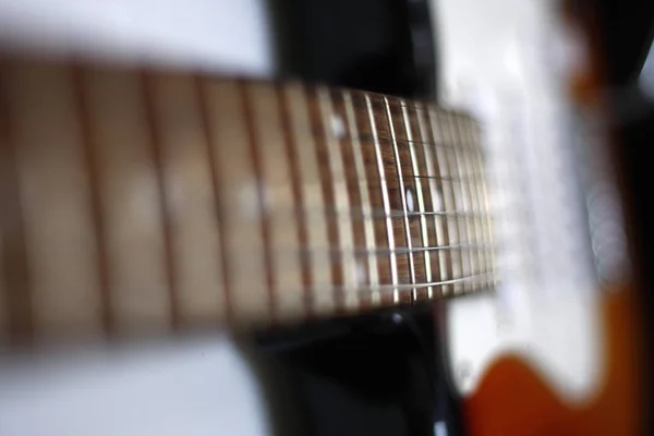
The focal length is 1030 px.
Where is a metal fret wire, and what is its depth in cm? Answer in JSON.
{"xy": [339, 192], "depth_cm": 23.0}
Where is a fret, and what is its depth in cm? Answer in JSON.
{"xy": [129, 201], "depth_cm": 18.9}
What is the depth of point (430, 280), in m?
0.261
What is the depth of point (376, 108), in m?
0.249
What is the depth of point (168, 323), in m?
0.196
